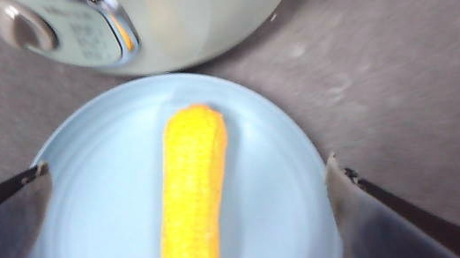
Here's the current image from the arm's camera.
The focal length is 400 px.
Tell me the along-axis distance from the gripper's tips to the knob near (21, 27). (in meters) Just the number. 0.110
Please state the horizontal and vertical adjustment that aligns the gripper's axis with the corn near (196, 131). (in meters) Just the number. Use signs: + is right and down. [0.003, 0.037]
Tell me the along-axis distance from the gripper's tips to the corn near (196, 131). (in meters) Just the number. 0.107
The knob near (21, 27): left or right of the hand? left
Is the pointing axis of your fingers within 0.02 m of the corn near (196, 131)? Nope
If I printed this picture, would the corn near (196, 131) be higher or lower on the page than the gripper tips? Higher
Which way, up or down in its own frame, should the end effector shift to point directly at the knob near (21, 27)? up
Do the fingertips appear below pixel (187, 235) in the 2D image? Nope
